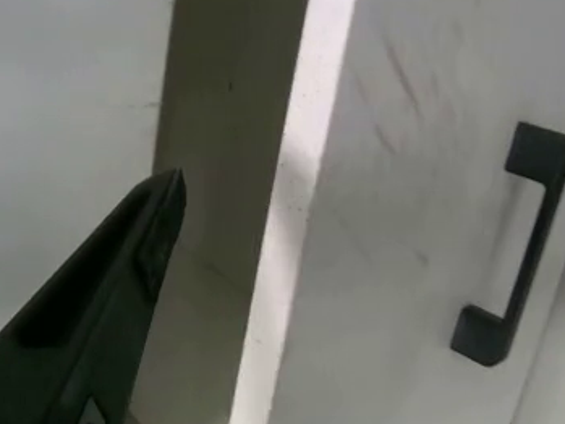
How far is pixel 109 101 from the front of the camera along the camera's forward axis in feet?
0.627

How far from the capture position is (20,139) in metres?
0.180

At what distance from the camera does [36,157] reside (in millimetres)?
184

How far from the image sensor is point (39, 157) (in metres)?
0.184

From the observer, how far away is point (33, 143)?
18.2 cm
